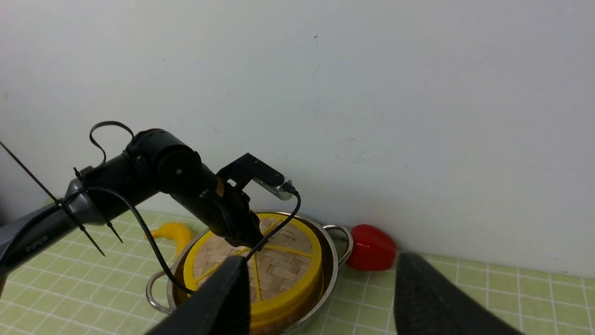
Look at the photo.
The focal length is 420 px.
Can you tell me which is farther away, the spot at x=38, y=199 or the spot at x=2, y=266?
Answer: spot at x=38, y=199
Estimate the distance from the camera to the spot at x=271, y=246. (Unit: centimeters) Roughly is fine. Leave out the unit.
Answer: 69
How far off is the spot at x=204, y=162 from whoever took this picture in centimeters? Roughly is fine. Leave out the unit.
Answer: 81
Depth to the spot at x=523, y=304, please. (Unit: centimeters) Roughly is fine. Leave out the unit.
Answer: 66
Does the spot at x=106, y=277 lie farther from the camera than the spot at x=263, y=115?
Answer: yes
If you stretched a string from the spot at x=204, y=162 straight to the spot at x=523, y=304, how long would it be in centimeters? Roughly is fine. Leave out the unit.
Answer: 60
what is distance between the spot at x=38, y=199 and the spot at x=2, y=266
(Unit: centimeters) Roughly is fine. Leave out the unit.
Answer: 80
